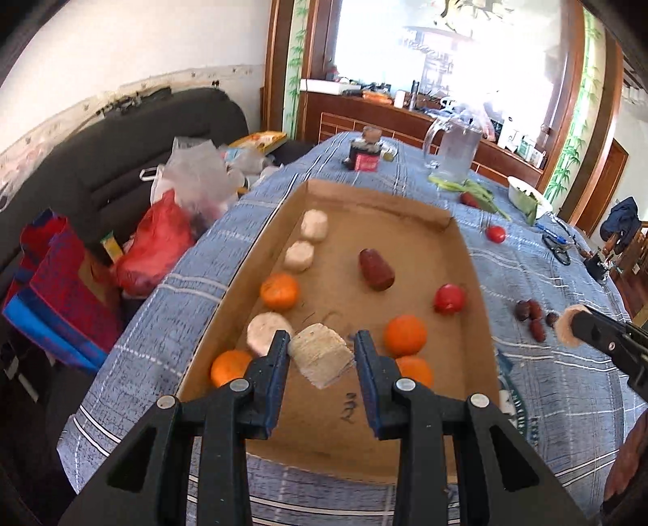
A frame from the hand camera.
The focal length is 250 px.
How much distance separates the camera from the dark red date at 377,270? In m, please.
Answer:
0.218 m
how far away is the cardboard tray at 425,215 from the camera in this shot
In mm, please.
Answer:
298 mm
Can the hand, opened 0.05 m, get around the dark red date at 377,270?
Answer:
Yes
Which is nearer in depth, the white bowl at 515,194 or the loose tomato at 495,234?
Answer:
The loose tomato
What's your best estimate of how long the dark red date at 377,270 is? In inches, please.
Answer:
1.7 in
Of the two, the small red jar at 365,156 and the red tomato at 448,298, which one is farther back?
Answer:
The small red jar
